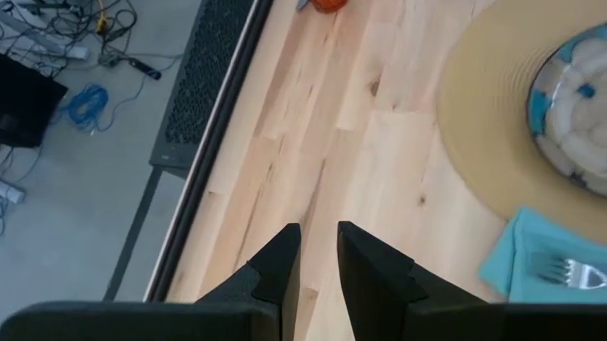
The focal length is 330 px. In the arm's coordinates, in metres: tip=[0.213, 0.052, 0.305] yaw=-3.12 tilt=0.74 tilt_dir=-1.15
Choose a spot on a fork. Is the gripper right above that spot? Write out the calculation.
Fork: pixel (561, 270)
Where the gripper would land: (385, 276)
Gap right in the image: about 0.172 m
Gap up in the image: about 0.001 m
Image right, in the arm's axes = (cos(yaw), sin(yaw)) = (cos(-3.12), sin(-3.12)) = (-1.000, -0.022)
Image up, in the arm's axes = (-sin(yaw), cos(yaw)) = (0.022, -1.000)
Move = gap right * image right + gap up * image up = 0.172 * (-1.000, -0.022) + 0.001 * (0.022, -1.000) = (-0.172, -0.005) m
New position = tip + move = (0.213, 0.052) + (-0.172, -0.005) = (0.041, 0.047) m
Length of the move = sqrt((-0.172)^2 + (-0.005)^2) = 0.172 m
Lined up (within 0.02 m)? 0.172 >= 0.02, so no
